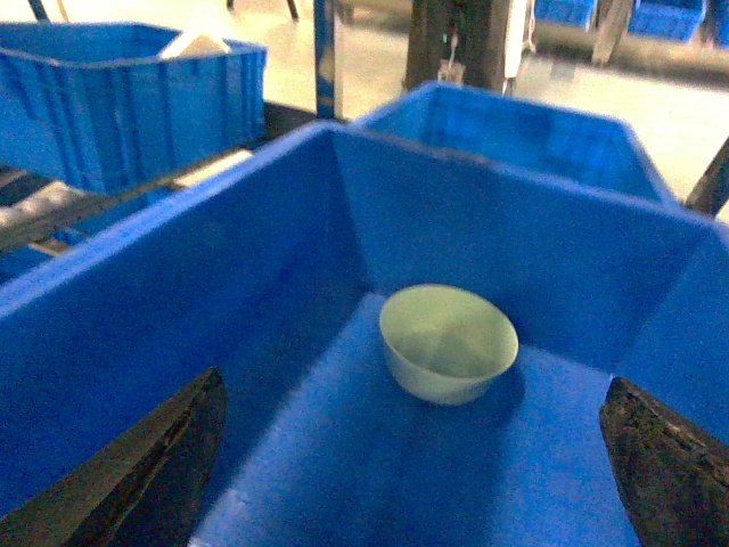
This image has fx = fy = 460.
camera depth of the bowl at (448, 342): 445mm
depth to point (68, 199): 617mm
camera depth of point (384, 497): 313mm
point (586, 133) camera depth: 732mm
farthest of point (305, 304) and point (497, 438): point (305, 304)
